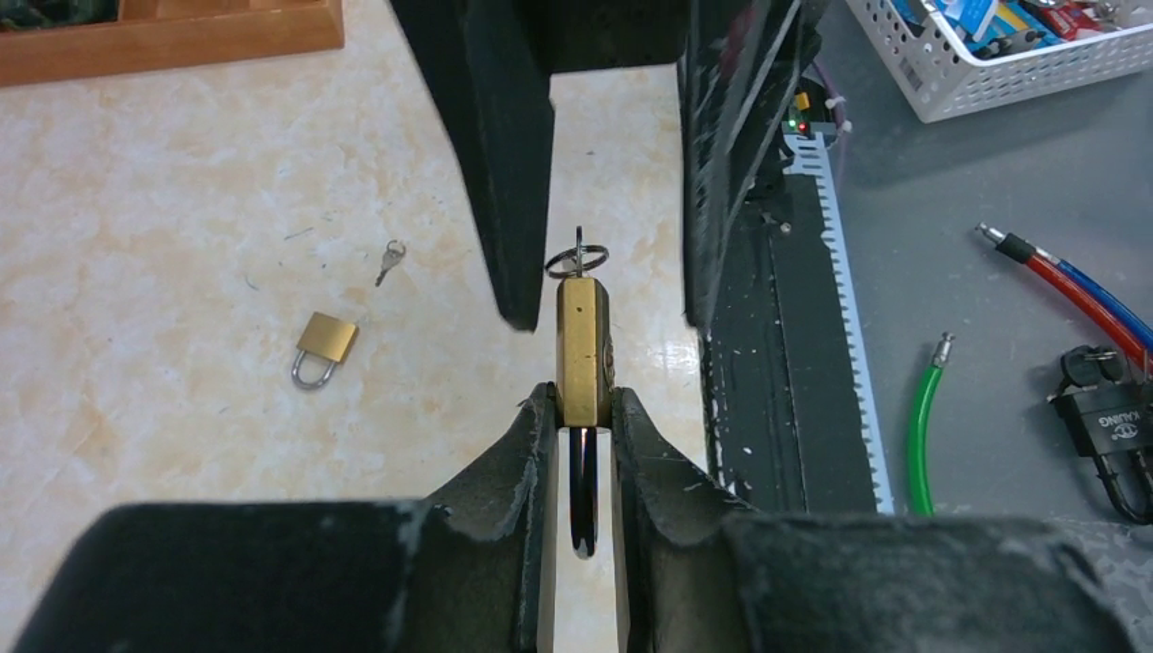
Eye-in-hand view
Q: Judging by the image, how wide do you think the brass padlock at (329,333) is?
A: about 4 cm
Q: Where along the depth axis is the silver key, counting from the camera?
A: about 49 cm
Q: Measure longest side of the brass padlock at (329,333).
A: about 6 cm
